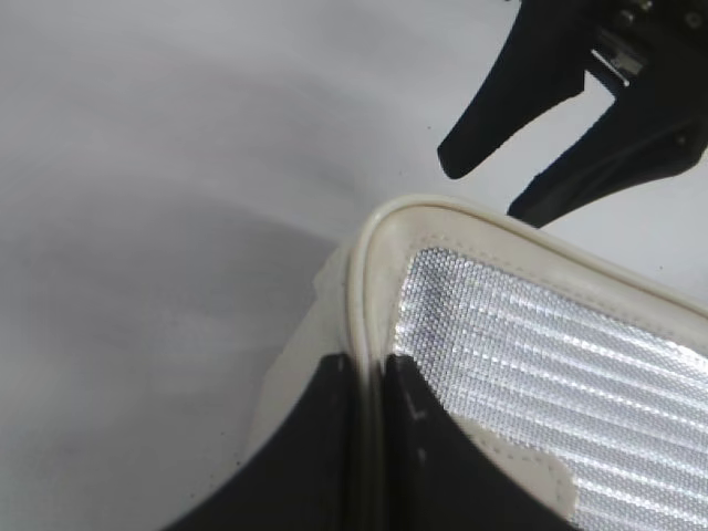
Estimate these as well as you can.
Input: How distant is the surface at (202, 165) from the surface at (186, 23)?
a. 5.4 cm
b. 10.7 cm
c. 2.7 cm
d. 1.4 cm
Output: b
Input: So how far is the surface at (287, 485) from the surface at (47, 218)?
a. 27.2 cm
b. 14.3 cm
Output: a
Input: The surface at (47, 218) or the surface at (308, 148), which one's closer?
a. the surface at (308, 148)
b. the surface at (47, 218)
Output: b
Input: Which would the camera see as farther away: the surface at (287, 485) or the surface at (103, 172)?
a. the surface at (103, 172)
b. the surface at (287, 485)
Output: a
